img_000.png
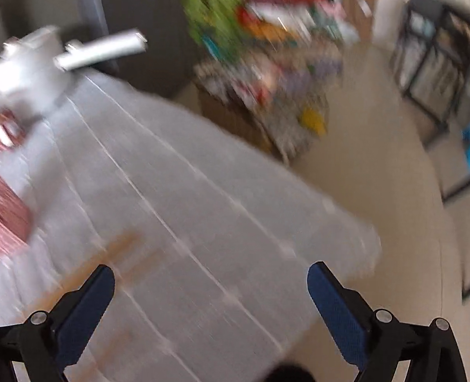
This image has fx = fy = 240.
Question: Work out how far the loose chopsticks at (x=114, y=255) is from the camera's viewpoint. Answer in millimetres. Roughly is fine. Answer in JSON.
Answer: {"answer_mm": 228}

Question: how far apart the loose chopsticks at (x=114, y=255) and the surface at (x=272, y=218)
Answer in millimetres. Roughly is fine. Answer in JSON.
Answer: {"answer_mm": 173}

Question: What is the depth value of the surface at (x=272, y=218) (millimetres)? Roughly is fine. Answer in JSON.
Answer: {"answer_mm": 252}

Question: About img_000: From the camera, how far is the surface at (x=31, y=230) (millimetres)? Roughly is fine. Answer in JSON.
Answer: {"answer_mm": 241}

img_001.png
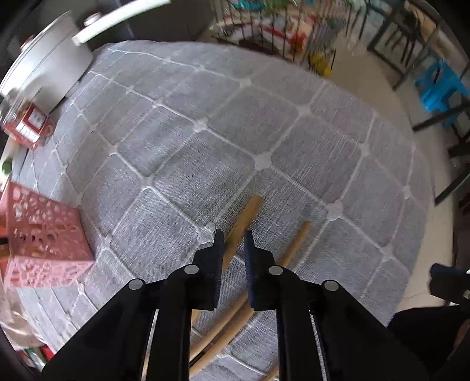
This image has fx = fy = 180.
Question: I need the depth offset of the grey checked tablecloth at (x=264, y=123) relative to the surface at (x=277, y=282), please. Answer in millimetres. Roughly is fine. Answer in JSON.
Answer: {"answer_mm": 83}

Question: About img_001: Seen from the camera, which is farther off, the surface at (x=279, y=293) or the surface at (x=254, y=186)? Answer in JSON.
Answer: {"answer": "surface at (x=254, y=186)"}

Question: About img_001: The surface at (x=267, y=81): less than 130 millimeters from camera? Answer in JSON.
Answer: {"answer": false}

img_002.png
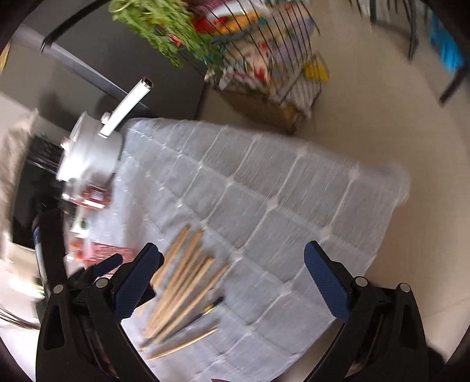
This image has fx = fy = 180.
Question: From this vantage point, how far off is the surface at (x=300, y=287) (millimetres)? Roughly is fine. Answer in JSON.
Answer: {"answer_mm": 167}

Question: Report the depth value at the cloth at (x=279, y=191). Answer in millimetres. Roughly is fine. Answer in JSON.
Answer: {"answer_mm": 211}

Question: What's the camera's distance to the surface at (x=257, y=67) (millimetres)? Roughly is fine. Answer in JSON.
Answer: {"answer_mm": 318}

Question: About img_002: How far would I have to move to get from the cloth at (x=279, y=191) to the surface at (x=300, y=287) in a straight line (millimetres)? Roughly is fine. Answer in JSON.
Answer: {"answer_mm": 114}

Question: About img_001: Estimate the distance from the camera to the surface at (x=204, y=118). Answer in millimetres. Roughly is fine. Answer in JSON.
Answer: {"answer_mm": 163}

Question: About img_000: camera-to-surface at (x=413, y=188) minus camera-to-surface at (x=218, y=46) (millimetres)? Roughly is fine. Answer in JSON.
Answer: {"answer_mm": 352}

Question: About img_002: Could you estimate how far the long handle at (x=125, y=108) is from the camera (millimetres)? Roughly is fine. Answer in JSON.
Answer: {"answer_mm": 382}

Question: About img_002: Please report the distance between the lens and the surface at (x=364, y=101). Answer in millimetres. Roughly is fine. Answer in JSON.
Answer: {"answer_mm": 474}

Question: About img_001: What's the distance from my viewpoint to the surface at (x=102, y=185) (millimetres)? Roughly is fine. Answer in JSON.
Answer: {"answer_mm": 152}

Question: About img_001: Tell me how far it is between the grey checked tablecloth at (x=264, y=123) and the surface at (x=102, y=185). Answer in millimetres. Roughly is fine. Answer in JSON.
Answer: {"answer_mm": 173}

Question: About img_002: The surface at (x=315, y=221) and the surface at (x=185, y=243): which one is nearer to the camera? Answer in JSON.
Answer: {"answer": "surface at (x=315, y=221)"}

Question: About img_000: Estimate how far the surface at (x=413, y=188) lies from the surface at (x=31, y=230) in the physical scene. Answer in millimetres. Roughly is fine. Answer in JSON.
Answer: {"answer_mm": 1074}

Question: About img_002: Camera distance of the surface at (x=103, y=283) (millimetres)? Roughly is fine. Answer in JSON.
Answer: {"answer_mm": 60}

